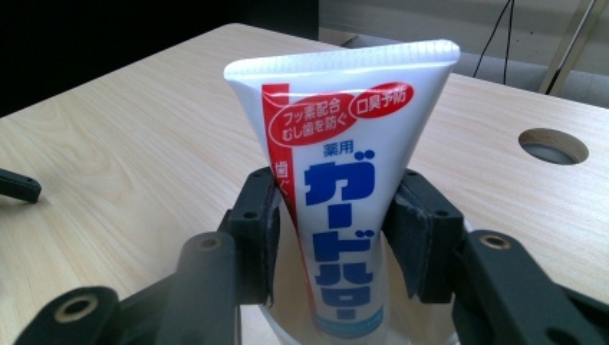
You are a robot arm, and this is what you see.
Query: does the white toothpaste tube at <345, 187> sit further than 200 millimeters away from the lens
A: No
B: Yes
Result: A
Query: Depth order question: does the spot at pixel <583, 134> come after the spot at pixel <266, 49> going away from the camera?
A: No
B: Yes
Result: A
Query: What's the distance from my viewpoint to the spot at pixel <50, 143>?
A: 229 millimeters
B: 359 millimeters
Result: B
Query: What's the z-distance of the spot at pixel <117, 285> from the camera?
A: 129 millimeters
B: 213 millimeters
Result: B
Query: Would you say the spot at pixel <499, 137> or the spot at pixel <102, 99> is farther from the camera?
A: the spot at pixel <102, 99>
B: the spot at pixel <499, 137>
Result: A
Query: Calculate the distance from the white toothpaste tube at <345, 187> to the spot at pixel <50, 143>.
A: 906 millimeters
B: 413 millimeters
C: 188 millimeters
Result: B
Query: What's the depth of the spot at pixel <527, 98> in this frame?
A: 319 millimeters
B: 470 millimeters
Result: A
